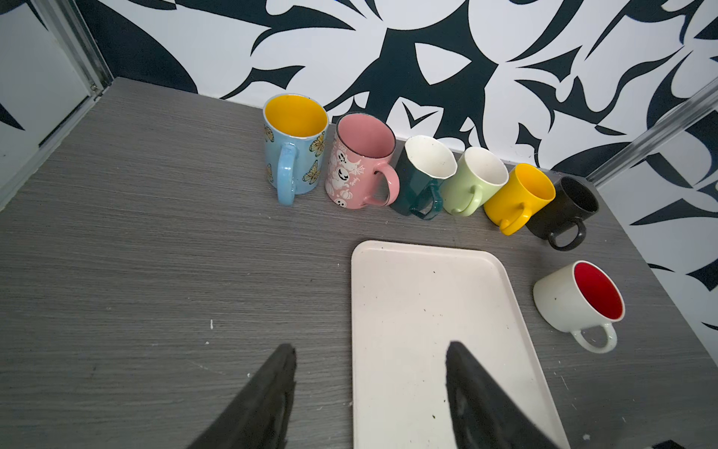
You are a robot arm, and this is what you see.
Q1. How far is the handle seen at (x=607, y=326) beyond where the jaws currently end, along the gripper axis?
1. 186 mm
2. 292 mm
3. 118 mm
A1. 1

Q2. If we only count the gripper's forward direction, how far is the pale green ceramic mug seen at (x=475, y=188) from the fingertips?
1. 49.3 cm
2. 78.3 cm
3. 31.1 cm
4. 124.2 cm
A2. 3

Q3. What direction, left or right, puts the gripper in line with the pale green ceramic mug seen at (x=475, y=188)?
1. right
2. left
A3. 1

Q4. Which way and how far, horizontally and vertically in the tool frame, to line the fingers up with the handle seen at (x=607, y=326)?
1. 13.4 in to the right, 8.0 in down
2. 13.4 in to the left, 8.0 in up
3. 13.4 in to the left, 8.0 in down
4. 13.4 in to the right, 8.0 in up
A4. 1

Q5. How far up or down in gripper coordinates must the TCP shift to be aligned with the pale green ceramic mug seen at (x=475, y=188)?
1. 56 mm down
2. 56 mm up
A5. 1

